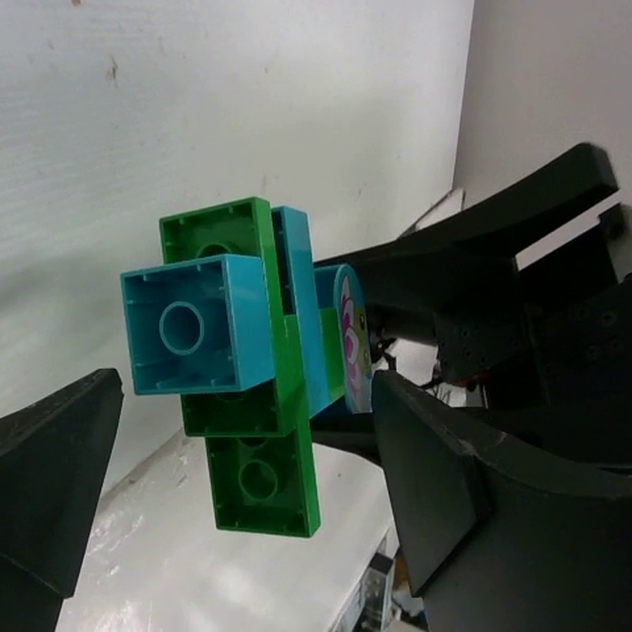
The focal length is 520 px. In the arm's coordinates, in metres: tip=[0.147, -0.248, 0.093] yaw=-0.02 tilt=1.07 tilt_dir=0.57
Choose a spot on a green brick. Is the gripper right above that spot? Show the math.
Green brick: pixel (332, 345)
Spot straight below the gripper: (252, 379)
Error right in the picture: about 0.038 m
Error up in the picture: about -0.002 m
Picture right, in the arm's axes = (cos(yaw), sin(yaw)) = (cos(-0.02), sin(-0.02)) = (1.000, -0.020)
Picture up, in the arm's axes = (-sin(yaw), cos(yaw)) = (0.020, 1.000)
Move = error right * picture right + error up * picture up = 0.038 * (1.000, -0.020) + (-0.002) * (0.020, 1.000) = (0.038, -0.003) m
Target = tip + move = (0.147, -0.248) + (0.038, -0.003) = (0.185, -0.251) m
Length of the move = sqrt(0.038^2 + (-0.003)^2) = 0.038 m
Lined up (within 0.02 m)? 0.038 >= 0.02, so no
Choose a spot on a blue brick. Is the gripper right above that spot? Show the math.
Blue brick: pixel (198, 315)
Spot straight below the gripper: (252, 379)
Error right in the picture: about -0.021 m
Error up in the picture: about 0.027 m
Picture right, in the arm's axes = (cos(yaw), sin(yaw)) = (cos(-0.02), sin(-0.02)) = (1.000, -0.020)
Picture up, in the arm's axes = (-sin(yaw), cos(yaw)) = (0.020, 1.000)
Move = error right * picture right + error up * picture up = -0.021 * (1.000, -0.020) + 0.027 * (0.020, 1.000) = (-0.020, 0.027) m
Target = tip + move = (0.147, -0.248) + (-0.020, 0.027) = (0.127, -0.221) m
Length of the move = sqrt((-0.020)^2 + 0.027^2) = 0.034 m
Lined up (within 0.02 m)? 0.034 >= 0.02, so no
